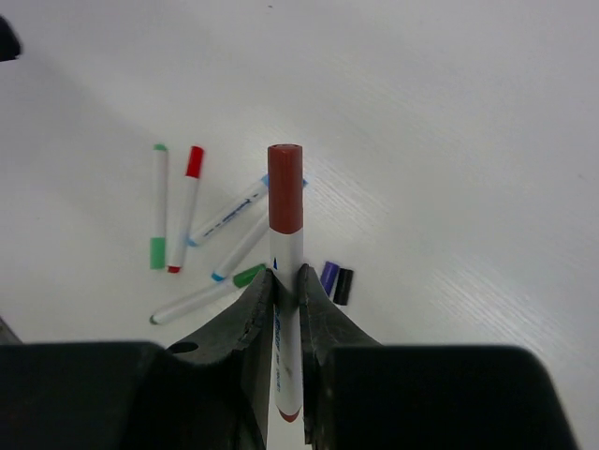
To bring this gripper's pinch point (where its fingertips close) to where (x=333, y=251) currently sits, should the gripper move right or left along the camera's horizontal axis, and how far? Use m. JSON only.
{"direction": "right", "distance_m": 0.033}

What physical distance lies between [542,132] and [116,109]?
1.306ft

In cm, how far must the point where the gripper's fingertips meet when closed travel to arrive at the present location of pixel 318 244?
17.6

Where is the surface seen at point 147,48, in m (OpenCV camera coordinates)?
(-0.160, -0.186, 0.380)

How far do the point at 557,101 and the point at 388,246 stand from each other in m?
0.18

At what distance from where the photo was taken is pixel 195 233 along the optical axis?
0.34 m

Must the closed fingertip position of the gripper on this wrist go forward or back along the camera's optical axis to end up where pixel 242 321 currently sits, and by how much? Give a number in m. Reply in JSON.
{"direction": "back", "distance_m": 0.059}

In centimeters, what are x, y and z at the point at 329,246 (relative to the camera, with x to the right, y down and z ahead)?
(2.5, 1.6, 32.2)

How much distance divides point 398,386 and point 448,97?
0.33m

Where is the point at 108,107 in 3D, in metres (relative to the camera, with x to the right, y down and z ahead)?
(-0.202, -0.126, 0.384)

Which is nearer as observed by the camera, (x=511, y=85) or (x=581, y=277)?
(x=581, y=277)

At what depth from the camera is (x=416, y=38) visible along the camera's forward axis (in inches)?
12.65

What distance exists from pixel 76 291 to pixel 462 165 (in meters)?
0.39

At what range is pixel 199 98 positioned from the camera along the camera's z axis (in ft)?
1.19

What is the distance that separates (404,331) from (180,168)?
25.4 cm

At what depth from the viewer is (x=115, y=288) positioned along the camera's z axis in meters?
0.36

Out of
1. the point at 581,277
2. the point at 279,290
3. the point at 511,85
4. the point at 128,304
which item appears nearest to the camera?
the point at 279,290

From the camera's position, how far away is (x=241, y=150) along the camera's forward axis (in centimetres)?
34.7

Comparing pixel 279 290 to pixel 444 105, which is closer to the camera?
pixel 279 290

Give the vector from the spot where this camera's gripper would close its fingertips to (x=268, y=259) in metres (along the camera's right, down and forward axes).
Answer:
(-0.025, 0.009, 0.184)

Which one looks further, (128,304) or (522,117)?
(128,304)

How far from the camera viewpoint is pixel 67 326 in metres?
0.37

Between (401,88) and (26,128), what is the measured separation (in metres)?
0.40

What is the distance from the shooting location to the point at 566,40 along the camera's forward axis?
0.969 ft

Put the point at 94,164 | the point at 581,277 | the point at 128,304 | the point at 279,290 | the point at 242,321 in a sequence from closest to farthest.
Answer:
the point at 242,321
the point at 279,290
the point at 581,277
the point at 128,304
the point at 94,164

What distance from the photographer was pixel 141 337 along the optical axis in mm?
351

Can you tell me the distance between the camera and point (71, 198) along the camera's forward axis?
1.256 feet
